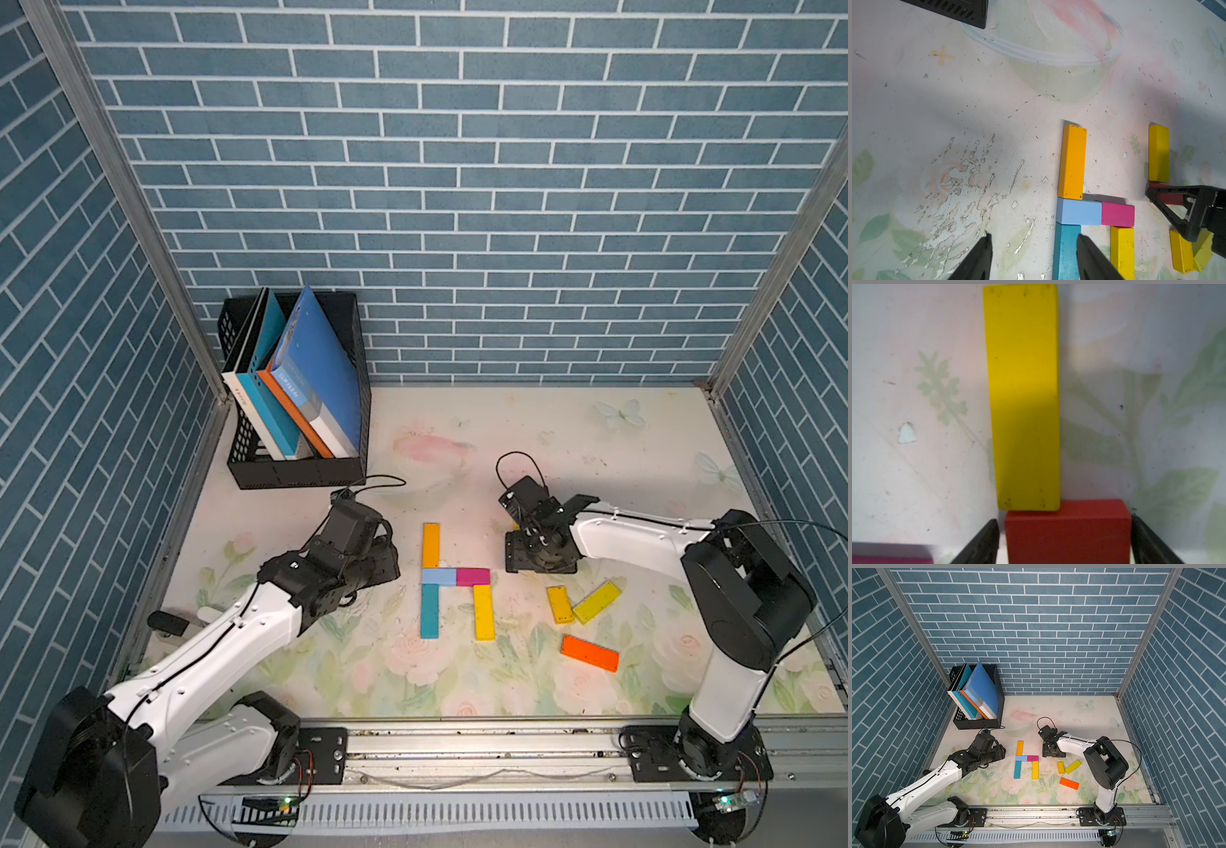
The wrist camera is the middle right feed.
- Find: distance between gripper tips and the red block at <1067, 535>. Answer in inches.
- 0.7 inches
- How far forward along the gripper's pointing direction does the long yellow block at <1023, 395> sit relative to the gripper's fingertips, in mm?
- 9 millimeters
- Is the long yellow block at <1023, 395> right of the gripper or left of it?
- left
